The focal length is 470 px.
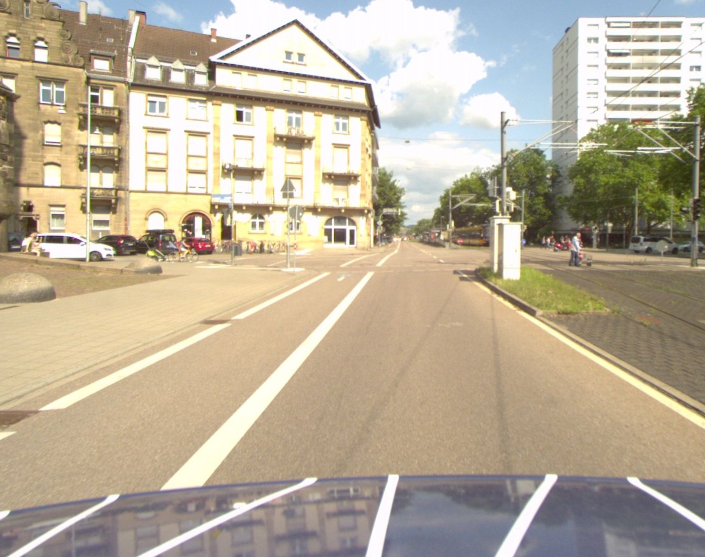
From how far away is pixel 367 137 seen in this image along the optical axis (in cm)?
5059

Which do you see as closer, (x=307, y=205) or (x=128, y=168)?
(x=128, y=168)

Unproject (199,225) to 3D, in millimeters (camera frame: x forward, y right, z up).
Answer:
(46605, -14546, 5283)

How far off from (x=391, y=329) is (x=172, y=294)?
8.22m

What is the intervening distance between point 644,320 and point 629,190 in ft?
237

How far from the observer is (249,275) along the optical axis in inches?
804

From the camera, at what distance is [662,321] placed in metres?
8.23

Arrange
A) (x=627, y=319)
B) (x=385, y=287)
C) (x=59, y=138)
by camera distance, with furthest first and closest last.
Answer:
(x=59, y=138) > (x=385, y=287) > (x=627, y=319)

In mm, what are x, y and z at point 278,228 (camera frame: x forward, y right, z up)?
(48557, -7310, 5229)

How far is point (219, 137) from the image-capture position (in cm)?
4598

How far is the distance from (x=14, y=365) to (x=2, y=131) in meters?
15.4

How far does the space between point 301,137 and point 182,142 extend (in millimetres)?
11259

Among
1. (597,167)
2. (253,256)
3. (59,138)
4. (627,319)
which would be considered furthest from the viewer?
(597,167)

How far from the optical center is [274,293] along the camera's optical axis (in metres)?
14.9

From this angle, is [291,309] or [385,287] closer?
[291,309]

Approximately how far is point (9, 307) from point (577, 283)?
15.5m

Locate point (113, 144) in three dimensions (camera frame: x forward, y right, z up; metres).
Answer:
(43.55, -21.33, 12.27)

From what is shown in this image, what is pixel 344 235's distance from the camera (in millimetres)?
54456

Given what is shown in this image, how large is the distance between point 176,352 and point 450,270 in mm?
15494

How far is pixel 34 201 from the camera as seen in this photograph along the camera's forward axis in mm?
42065

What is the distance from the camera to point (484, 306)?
1076 cm

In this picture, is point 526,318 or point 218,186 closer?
point 526,318

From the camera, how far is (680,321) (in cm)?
827
